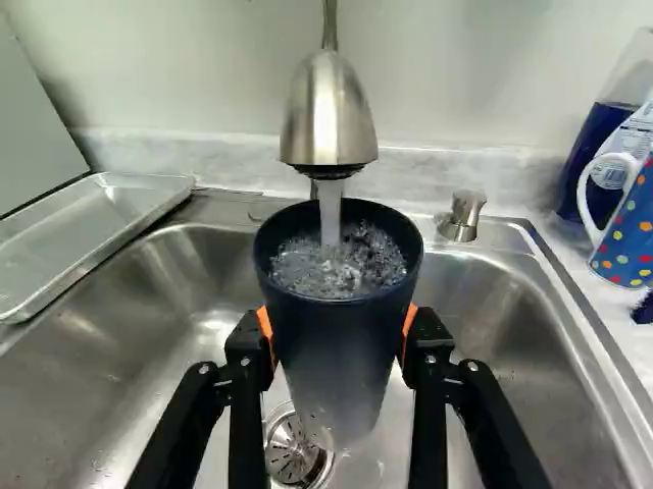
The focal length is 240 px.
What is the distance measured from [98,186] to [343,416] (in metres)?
0.604

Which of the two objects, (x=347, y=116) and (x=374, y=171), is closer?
(x=347, y=116)

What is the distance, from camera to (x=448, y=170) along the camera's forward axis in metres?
0.375

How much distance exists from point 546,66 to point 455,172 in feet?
0.529

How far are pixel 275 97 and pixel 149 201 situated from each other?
0.963ft

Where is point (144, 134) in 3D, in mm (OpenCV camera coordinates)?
(-353, -218, 440)

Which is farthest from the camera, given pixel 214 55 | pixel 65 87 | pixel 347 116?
pixel 65 87

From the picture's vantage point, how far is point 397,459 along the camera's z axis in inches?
12.37

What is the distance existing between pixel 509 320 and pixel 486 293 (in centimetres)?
3.9

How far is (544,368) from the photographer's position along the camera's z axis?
0.767ft

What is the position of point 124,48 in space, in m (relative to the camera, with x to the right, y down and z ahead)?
(-0.337, -0.328, 0.371)

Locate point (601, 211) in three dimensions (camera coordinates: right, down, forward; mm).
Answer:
(323, -51, 285)

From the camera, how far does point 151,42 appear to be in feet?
1.181

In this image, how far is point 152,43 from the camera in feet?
1.183

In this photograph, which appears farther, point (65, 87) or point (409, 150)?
point (65, 87)

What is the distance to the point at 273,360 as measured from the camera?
145mm

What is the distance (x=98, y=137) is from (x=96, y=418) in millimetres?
487

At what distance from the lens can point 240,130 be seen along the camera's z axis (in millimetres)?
424

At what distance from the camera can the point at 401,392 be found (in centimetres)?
37.4

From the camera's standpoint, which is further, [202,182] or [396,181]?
[202,182]

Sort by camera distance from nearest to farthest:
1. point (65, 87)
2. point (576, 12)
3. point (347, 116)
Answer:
point (347, 116) < point (576, 12) < point (65, 87)

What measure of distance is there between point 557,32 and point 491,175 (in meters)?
0.178

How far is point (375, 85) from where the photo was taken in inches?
13.67
